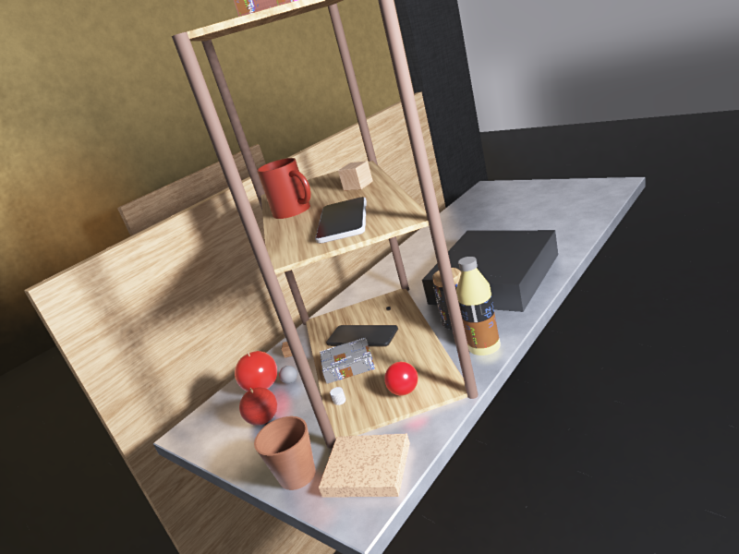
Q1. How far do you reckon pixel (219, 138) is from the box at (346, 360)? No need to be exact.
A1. 0.50 m

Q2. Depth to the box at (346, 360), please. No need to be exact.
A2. 1.04 m

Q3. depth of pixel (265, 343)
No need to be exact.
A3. 1.43 m

